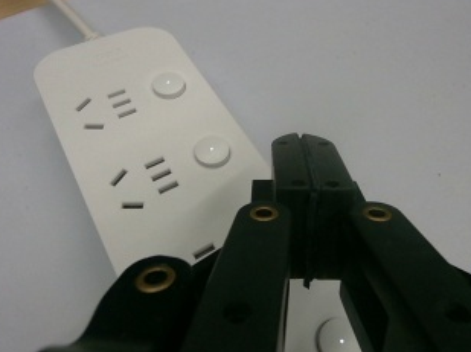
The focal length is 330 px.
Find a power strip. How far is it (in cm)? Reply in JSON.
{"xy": [98, 148], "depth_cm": 13.3}
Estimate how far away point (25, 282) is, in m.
0.14
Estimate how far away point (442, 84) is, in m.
0.23
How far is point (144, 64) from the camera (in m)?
0.16
